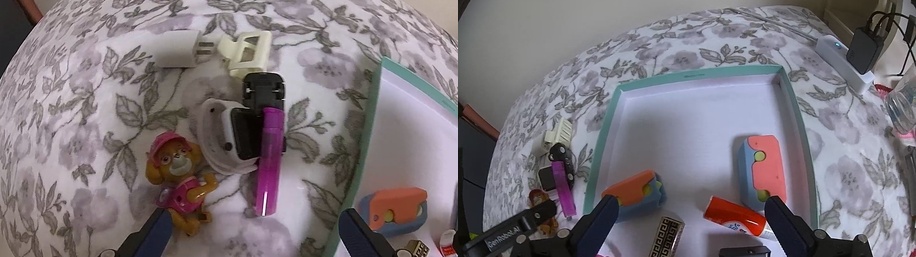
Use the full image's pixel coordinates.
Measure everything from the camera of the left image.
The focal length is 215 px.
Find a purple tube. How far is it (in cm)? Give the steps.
Pixel: (268, 161)
Edge pixels: (263, 215), (275, 109)
Span in pixels = √((275 - 263)² + (215 - 109)²) = 107 px
Real span ≈ 7.9 cm
Distance = focal length · real span / span in pixels = 215 · 7.9 / 107 = 15.9 cm
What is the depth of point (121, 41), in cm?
21.1
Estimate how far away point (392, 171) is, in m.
0.175
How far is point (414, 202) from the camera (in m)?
0.144
